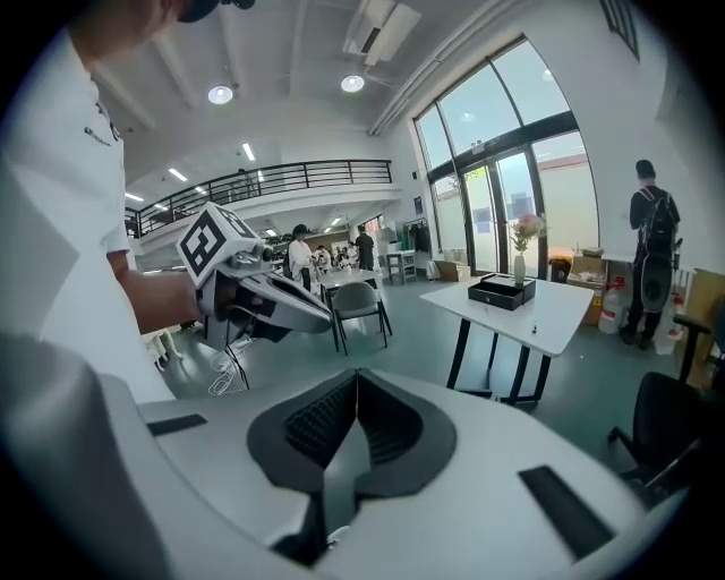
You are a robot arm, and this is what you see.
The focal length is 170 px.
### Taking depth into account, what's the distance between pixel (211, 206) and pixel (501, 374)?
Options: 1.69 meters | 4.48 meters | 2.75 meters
1.69 meters

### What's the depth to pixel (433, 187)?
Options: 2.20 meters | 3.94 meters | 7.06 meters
3.94 meters

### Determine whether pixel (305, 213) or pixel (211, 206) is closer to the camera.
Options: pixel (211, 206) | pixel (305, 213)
pixel (211, 206)

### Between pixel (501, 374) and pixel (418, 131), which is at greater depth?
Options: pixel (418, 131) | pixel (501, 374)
pixel (418, 131)

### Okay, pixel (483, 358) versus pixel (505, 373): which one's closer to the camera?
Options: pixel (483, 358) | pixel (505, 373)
pixel (505, 373)

